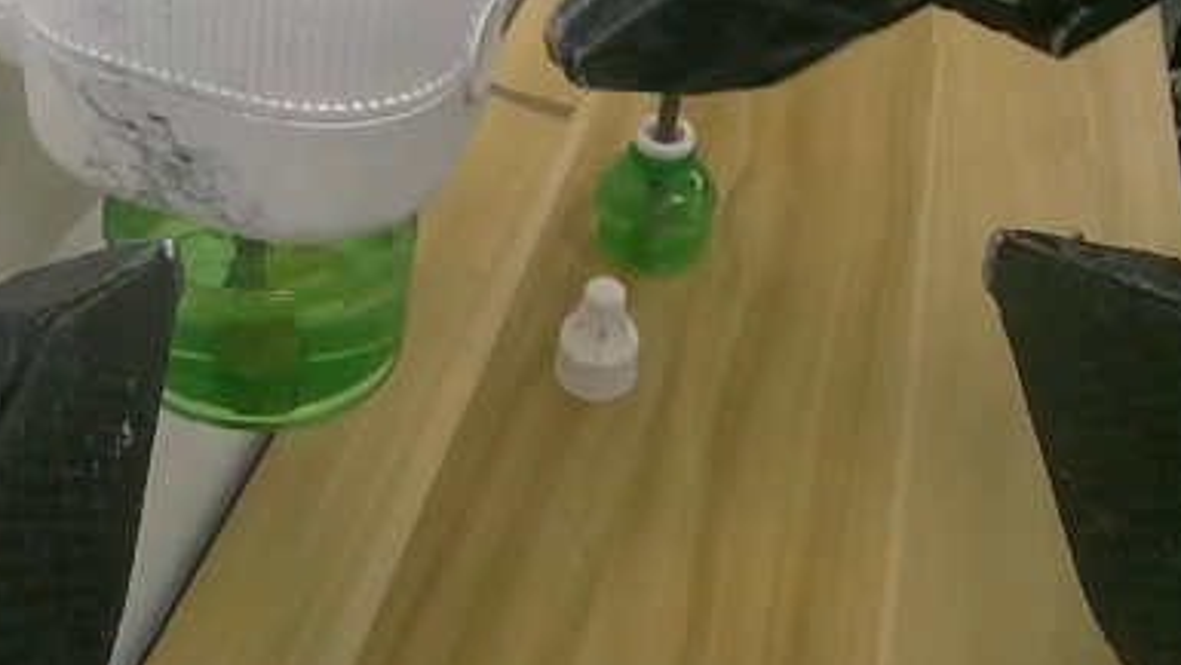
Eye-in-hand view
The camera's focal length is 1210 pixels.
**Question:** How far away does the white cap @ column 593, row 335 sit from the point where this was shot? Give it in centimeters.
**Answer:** 38.1 centimeters

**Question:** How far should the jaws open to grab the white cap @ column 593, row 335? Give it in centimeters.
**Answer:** 2.5 centimeters

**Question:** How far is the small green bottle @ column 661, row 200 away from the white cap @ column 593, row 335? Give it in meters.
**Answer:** 0.063 meters

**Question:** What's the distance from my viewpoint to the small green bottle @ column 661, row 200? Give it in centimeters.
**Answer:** 42.0 centimeters

